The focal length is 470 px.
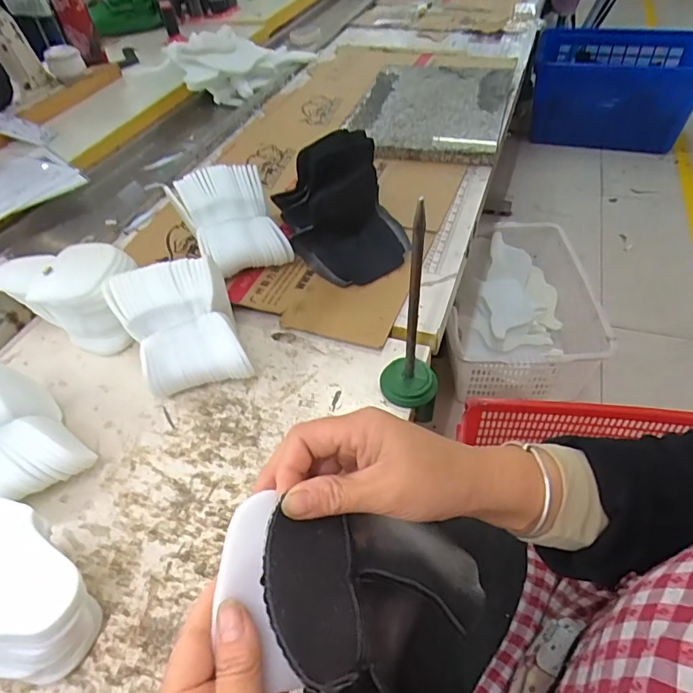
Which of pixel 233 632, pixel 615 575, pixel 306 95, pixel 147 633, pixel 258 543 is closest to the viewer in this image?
pixel 233 632

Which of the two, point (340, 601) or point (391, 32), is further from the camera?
point (391, 32)

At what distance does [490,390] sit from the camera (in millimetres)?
1309

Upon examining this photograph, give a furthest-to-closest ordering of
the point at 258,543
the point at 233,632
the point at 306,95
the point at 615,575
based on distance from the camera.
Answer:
the point at 306,95 → the point at 615,575 → the point at 258,543 → the point at 233,632

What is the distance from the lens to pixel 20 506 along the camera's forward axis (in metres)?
0.388

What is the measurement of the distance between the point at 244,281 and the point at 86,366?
0.232 metres

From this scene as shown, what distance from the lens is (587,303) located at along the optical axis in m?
1.534

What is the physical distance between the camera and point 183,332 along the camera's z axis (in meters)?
0.525

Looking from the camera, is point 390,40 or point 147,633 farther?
point 390,40

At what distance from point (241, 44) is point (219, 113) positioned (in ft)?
0.561

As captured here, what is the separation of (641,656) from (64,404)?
0.582m

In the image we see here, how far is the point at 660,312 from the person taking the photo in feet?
5.205

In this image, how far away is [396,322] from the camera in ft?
1.985

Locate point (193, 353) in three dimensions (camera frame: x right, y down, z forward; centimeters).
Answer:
(-17.0, 0.8, 52.6)

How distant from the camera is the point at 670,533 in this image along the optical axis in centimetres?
30.4

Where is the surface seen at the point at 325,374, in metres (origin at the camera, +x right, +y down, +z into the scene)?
(-0.024, 0.033, 0.555)

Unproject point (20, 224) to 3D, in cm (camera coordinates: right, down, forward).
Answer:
(-56.5, -21.1, 82.1)

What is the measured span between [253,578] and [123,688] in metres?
0.208

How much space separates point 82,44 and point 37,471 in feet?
4.239

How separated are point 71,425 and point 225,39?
105.9 cm

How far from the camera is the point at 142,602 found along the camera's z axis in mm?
403

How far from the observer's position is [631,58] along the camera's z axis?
2.266 m

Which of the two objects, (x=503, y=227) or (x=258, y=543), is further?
(x=503, y=227)
